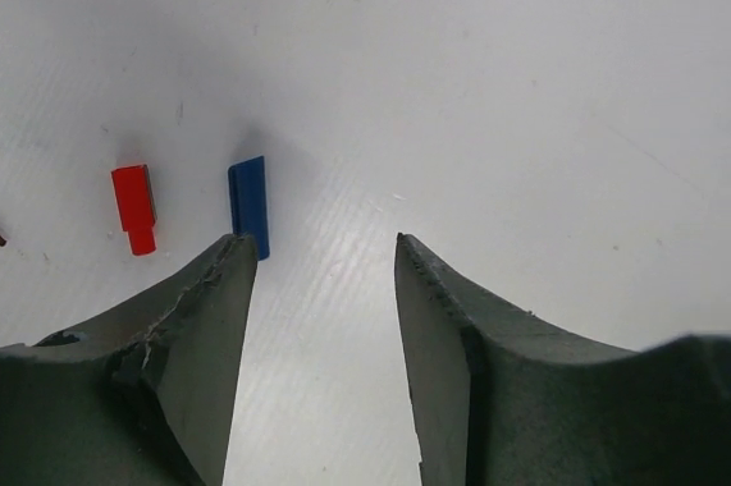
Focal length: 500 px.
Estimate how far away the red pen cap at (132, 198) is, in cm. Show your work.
True size ≈ 3.4 cm
Endpoints: (128, 167), (142, 255)
Size in the image = √((142 - 128)² + (255 - 167)²) = 89 px
Distance from the camera = focal length × true size / size in the image = 500 × 3.4 / 89 = 19.1 cm
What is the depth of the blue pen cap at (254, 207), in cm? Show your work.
True size ≈ 1.4 cm
Endpoints: (231, 209), (267, 207)
Size in the image = √((267 - 231)² + (209 - 207)²) = 36 px
Distance from the camera = focal length × true size / size in the image = 500 × 1.4 / 36 = 19.4 cm
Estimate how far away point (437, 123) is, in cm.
22.0
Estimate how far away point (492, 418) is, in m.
0.062
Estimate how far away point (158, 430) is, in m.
0.070
